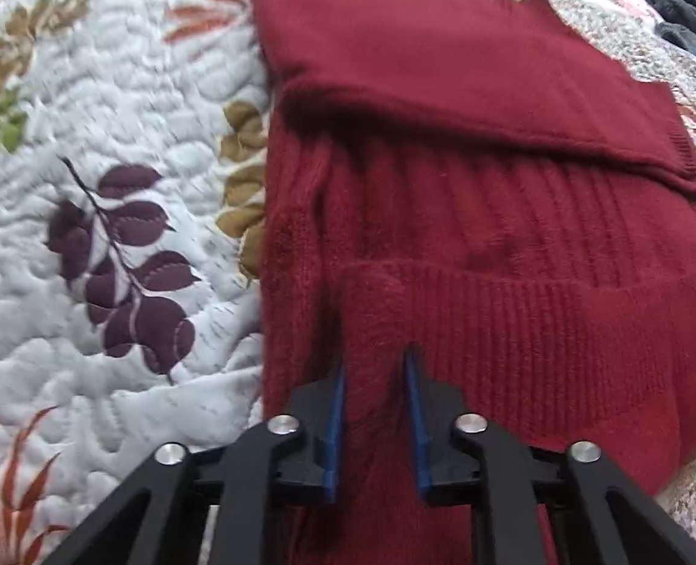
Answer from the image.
the sweater seen at <499, 221> depth from viewpoint: 0.167 metres
point <462, 209> depth estimate: 0.164 metres
the sweater seen at <499, 221> / point <551, 414> distance: 0.094 metres
viewer distance to point <281, 344>: 0.121 metres
proximity winner point <429, 261> vs point <505, 166>: Point <429, 261>
line length point <462, 209> to point <394, 35>: 0.122 metres
